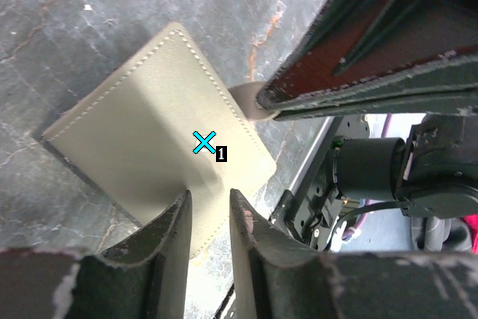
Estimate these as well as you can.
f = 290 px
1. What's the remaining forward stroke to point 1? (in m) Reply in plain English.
0.016 meters or so.
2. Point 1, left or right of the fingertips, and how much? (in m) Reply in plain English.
Looks like 0.002 meters to the left.
